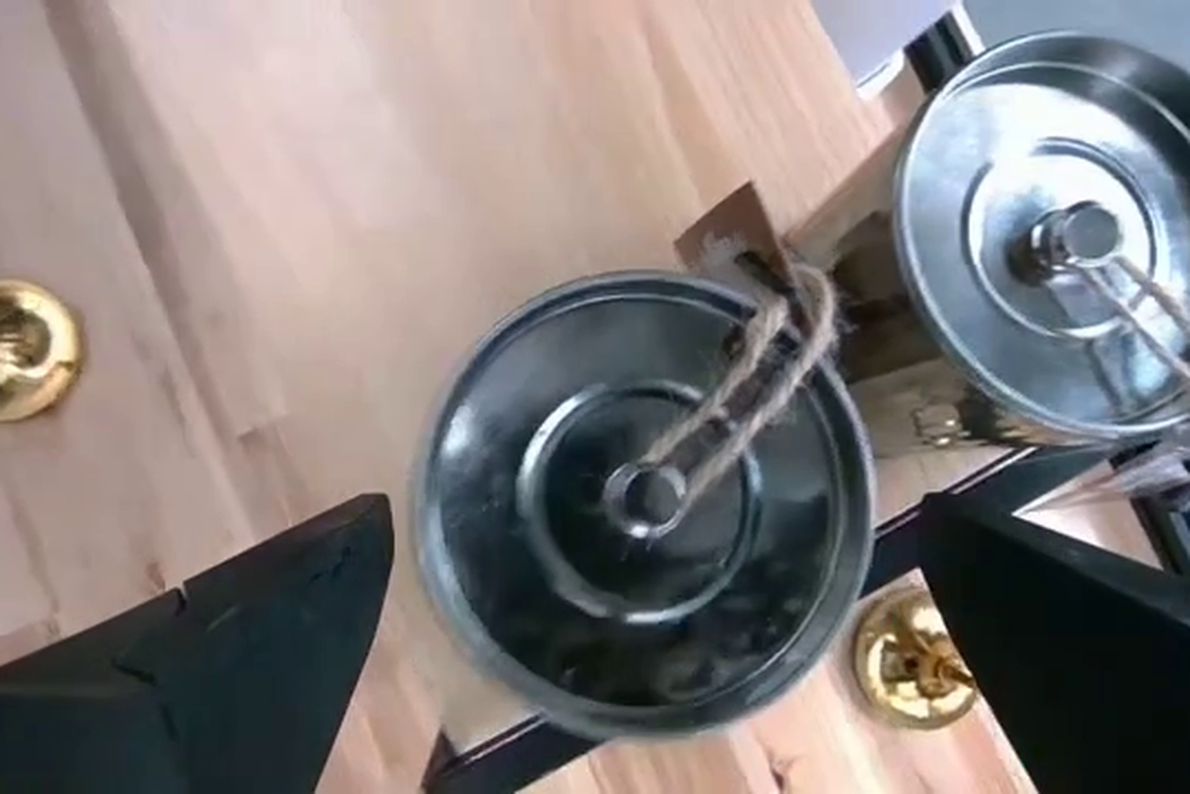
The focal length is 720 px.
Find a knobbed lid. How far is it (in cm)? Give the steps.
Position in the image: (1080, 162)
Endpoints: (961, 73), (1183, 350)
Span in the image = √((1183 - 961)² + (350 - 73)²) = 355 px
Actual span ≈ 6.4 cm
Depth = focal length × actual span / span in the image = 720 × 6.4 / 355 = 13.0 cm
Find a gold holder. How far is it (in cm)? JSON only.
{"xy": [3, 349], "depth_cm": 32.2}
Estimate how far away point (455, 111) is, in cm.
21.3
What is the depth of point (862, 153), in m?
0.223
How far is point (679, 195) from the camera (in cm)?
21.5
